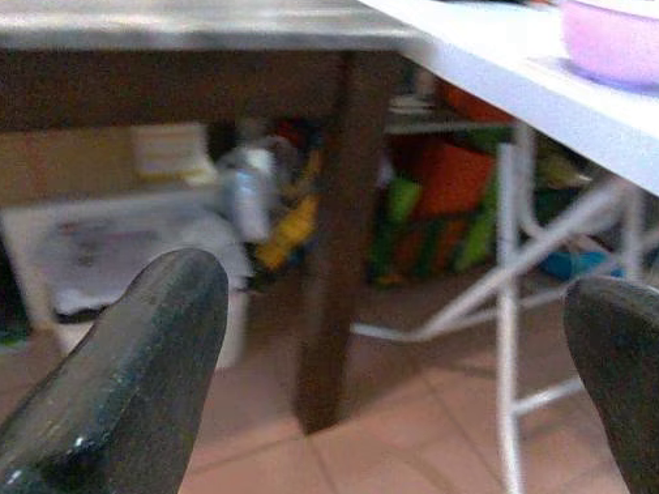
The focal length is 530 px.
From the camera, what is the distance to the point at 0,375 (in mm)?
1022

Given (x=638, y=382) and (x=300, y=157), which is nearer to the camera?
(x=638, y=382)

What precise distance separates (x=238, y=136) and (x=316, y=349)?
547 millimetres

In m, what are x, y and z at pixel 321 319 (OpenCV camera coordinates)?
(-0.010, 0.109, 0.807)

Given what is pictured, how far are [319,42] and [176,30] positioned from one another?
13.6 cm

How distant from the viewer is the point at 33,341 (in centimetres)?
109.0

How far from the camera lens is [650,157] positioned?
0.39 meters

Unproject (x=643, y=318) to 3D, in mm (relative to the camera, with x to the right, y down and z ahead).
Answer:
(47, 11, 76)

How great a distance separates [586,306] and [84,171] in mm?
1026

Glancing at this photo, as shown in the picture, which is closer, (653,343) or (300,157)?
(653,343)

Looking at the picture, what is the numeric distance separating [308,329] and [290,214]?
0.28 meters

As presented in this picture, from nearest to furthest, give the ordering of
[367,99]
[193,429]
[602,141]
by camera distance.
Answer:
[193,429] → [602,141] → [367,99]

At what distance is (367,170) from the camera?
2.177 ft

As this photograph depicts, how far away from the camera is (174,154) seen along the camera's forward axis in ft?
3.50

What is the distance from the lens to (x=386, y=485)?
0.91 meters

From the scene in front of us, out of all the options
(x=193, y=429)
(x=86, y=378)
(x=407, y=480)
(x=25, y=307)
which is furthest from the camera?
(x=25, y=307)

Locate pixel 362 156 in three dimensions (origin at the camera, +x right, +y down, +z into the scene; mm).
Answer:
(41, -111, 648)

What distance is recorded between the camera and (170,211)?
3.338 ft

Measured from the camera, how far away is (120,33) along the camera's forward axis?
445mm

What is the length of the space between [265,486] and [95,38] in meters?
0.73

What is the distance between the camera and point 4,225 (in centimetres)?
95.9

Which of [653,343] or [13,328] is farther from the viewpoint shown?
[13,328]

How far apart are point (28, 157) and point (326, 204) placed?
0.56 meters
